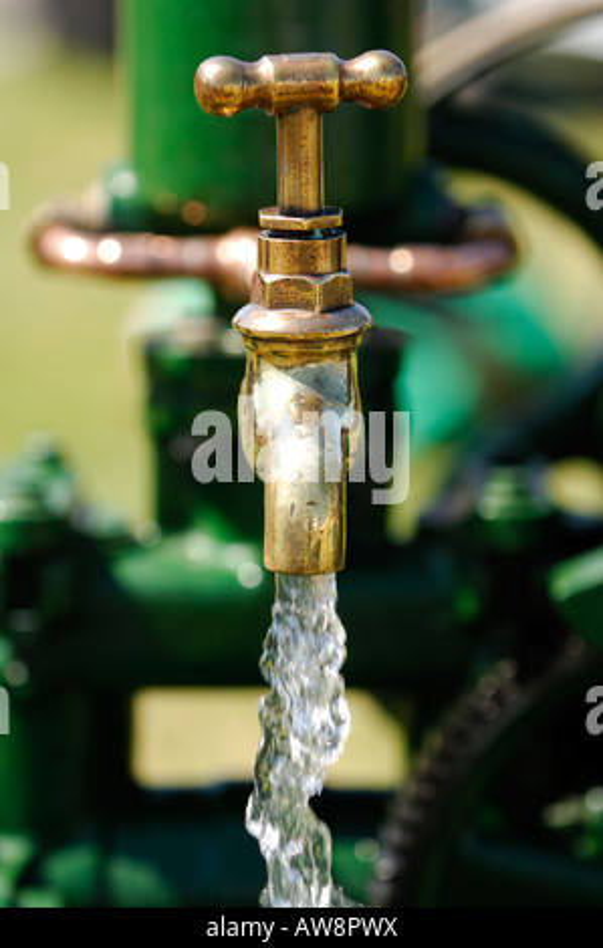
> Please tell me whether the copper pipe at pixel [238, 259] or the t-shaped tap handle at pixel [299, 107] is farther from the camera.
The copper pipe.
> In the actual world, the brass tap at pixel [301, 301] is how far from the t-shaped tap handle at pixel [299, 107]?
5.0 cm.
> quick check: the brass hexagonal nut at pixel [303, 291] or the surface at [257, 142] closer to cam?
The brass hexagonal nut at pixel [303, 291].
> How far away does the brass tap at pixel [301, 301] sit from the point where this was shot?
65.3 cm.
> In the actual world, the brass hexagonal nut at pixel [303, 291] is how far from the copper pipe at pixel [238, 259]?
21.1 cm.
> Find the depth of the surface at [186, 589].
92.3 cm.
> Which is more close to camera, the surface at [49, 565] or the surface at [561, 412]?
The surface at [49, 565].
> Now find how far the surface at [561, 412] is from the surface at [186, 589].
22.1 cm.
